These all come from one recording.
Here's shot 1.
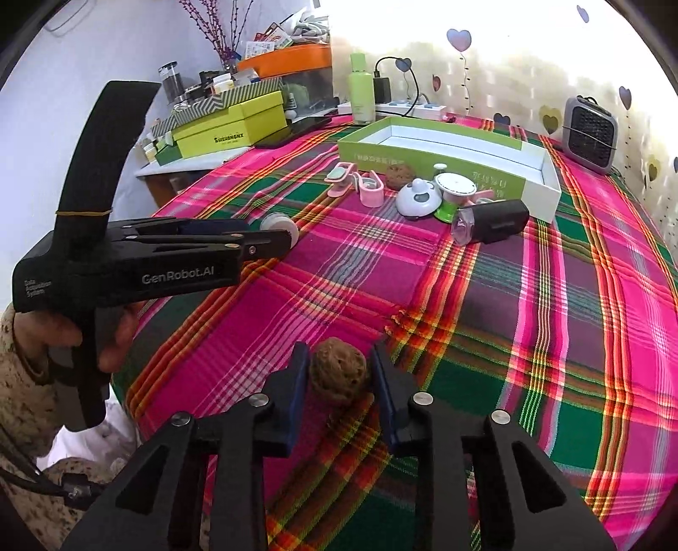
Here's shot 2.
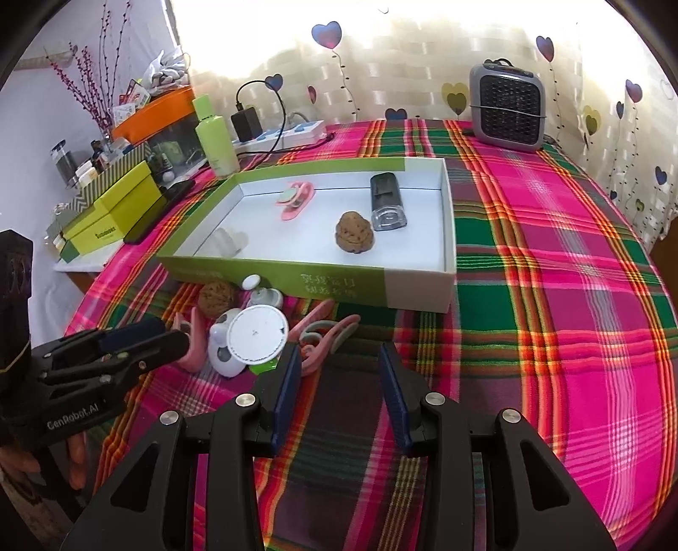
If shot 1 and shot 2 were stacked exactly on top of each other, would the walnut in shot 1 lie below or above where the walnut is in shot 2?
Below

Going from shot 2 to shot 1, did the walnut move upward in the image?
No

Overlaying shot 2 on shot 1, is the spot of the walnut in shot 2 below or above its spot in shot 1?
Above

